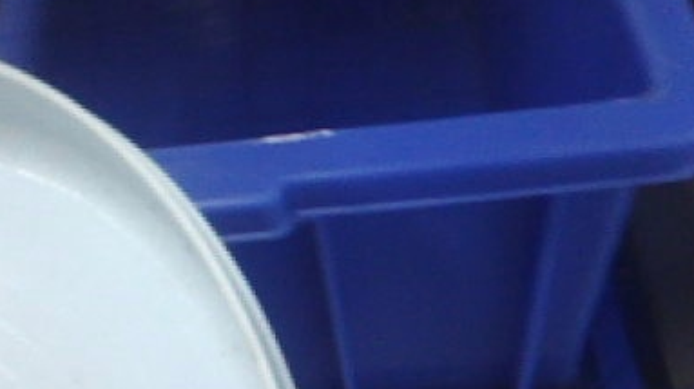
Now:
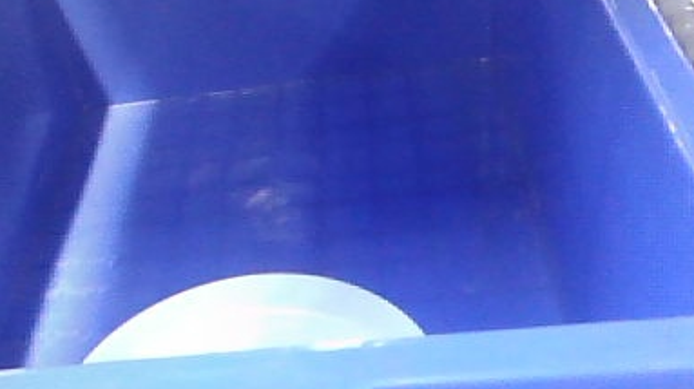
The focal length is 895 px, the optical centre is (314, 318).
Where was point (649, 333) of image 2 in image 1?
[552, 121]
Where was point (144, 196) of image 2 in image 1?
[61, 2]
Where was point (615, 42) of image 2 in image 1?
out of view
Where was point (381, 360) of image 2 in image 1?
[292, 156]
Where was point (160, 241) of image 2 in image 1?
[82, 51]
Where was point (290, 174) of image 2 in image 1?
out of view
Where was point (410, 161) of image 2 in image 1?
out of view
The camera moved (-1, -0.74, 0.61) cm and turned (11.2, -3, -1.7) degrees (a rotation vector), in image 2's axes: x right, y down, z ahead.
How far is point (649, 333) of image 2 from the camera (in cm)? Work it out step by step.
In image 1: (552, 121)
Lens distortion: small
Corrected for the turn = (552, 121) rotated by (-11.2, 3, 1.7) degrees = (600, 305)
Shift in x = 600 − 649 = -49 px
Pixels from centre = 600 − 314 = 286 px
Depth = (focal length × move right − pixels from centre × move ahead) / shift = (895 × (-1) − 286 × 0.61) / (-49) = (-895 − 174.46) / (-49) = -1069.46 / (-49) = 21.8 cm
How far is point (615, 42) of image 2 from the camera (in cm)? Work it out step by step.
In image 1: out of view, so can't triangulate
Estimated depth ≈ 33.9 cm
